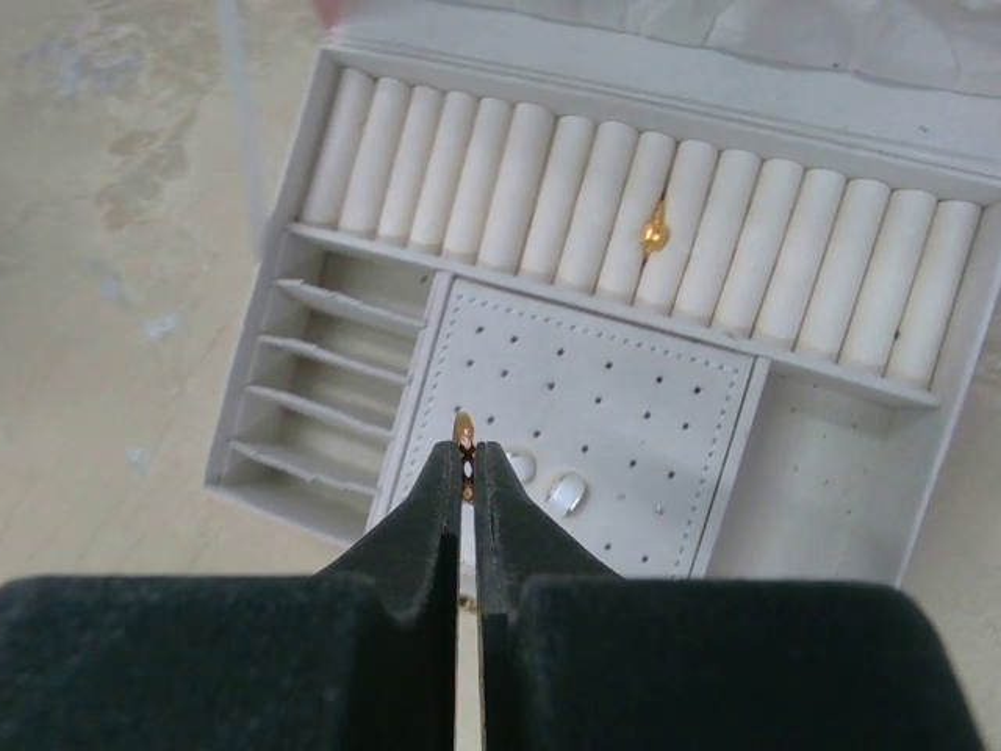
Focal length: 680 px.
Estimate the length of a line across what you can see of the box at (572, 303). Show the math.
Actual size ≈ 22.5 cm
Edge pixels: (260, 248), (972, 374)
Size in the image = √((972 − 260)² + (374 − 248)²) = 723 px
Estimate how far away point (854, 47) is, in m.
0.19
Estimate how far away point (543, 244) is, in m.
0.23
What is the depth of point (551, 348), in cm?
22.6
